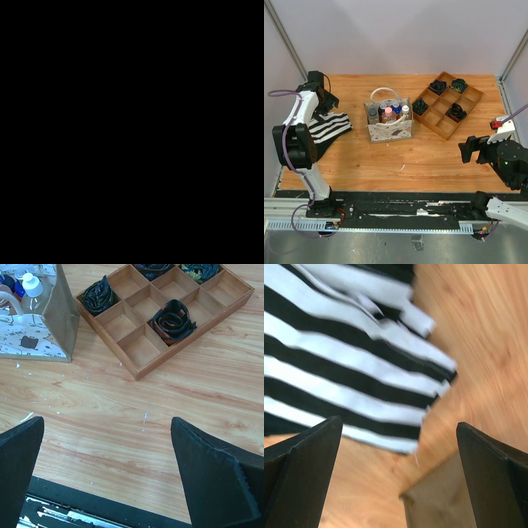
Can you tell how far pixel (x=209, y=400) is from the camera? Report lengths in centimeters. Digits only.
47.4
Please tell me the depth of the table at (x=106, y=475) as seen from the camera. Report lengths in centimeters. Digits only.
42.0
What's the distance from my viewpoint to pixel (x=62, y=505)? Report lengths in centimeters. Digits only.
40.8
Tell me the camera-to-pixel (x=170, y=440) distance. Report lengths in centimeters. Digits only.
44.5
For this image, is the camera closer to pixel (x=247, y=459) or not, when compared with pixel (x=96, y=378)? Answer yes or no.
Yes
